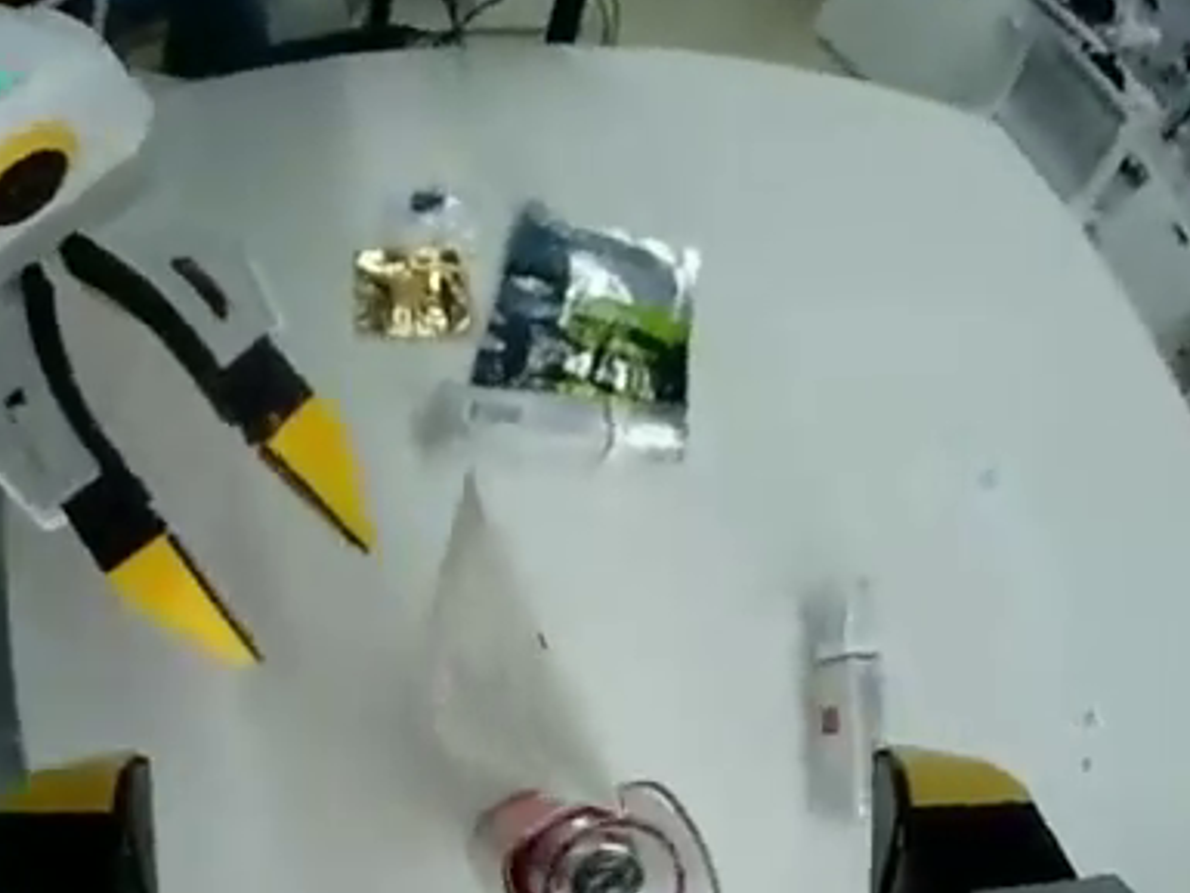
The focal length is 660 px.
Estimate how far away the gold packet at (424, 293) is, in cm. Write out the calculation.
Real span ≈ 6.3 cm
Opposite edges: (357, 293), (468, 293)
Span in pixels = 468 − 357 = 111 px
Distance = focal length × real span ÷ span in pixels = 660 × 6.3 ÷ 111 = 37.5 cm
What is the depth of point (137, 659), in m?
0.252
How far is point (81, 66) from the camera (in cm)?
8.8
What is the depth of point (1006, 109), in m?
1.288
